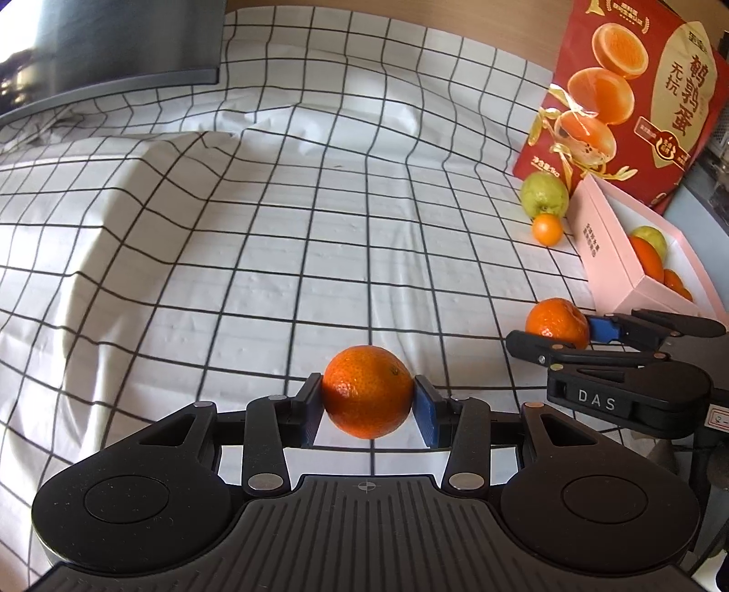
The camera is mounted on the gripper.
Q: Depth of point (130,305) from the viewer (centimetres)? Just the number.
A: 18.7
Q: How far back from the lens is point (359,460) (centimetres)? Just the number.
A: 15.9
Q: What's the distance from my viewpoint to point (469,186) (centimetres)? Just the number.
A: 36.2
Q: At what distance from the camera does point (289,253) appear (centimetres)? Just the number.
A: 24.3
